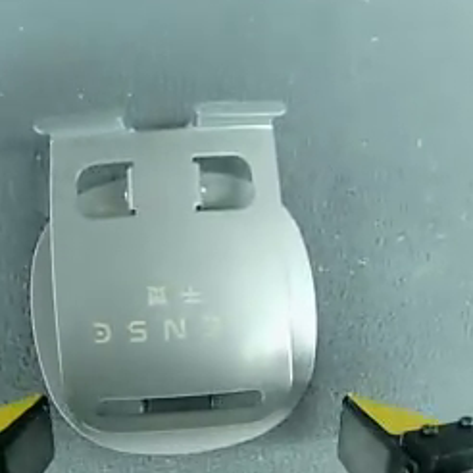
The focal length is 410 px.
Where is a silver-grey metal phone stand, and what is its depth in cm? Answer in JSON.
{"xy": [174, 306], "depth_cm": 9.9}
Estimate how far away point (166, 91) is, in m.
0.120
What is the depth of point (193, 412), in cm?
9.9
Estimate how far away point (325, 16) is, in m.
0.123
